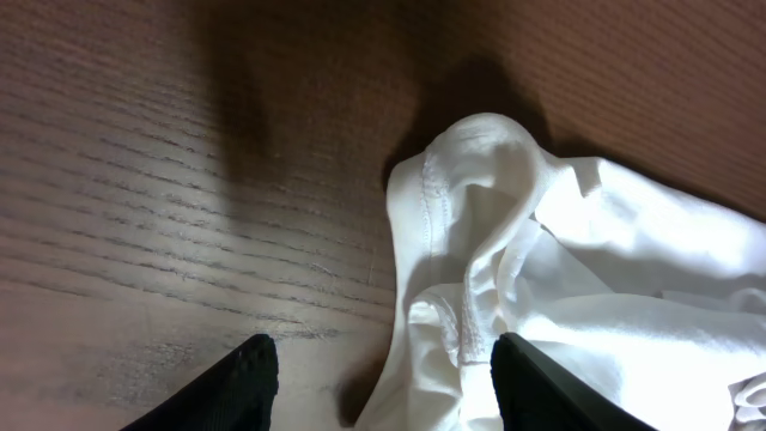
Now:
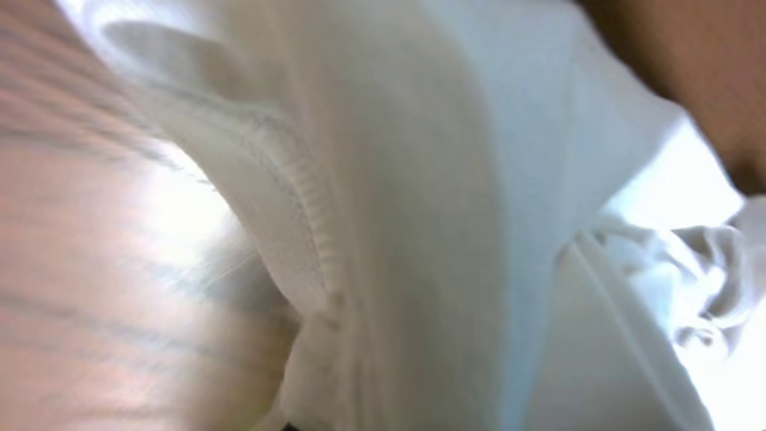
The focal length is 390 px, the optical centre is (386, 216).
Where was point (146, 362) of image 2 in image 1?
out of view
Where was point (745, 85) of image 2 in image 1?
[605, 74]
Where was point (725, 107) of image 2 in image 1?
[594, 99]
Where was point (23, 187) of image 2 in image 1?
out of view
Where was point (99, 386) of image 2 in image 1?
out of view
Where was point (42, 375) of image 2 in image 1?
out of view
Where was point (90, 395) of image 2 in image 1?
out of view
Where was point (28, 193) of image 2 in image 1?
out of view
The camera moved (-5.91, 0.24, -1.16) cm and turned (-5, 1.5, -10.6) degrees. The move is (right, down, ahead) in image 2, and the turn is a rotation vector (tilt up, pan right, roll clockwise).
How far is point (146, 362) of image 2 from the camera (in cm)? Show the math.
In image 1: out of view, so can't triangulate
Depth ≈ 16.8 cm
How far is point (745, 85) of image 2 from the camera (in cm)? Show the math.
In image 1: (605, 74)
Lens distortion: small
Corrected for the turn = (605, 74) rotated by (5, -1.5, 10.6) degrees = (624, 80)
Disparity in x = 624 - 745 = -121 px
Pixels from centre = 624 - 386 = 238 px
Depth = (focal length × move right - pixels from centre × move ahead) / disparity = (390 × (-5.91) - 238 × (-1.16)) / (-121) = (-2304.9 - (-276.08)) / (-121) = -2028.82 / (-121) = 16.8 cm
